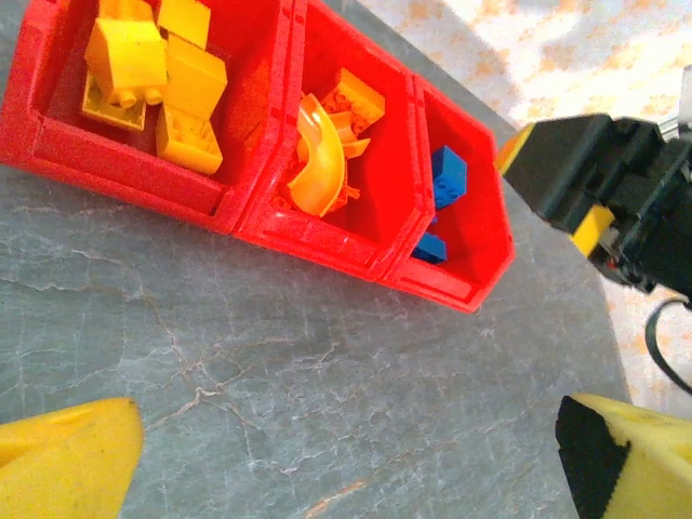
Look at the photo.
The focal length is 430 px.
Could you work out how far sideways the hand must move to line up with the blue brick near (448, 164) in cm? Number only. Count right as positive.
9.0
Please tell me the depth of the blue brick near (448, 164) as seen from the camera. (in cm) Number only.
37.8
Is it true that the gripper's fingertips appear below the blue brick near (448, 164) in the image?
yes
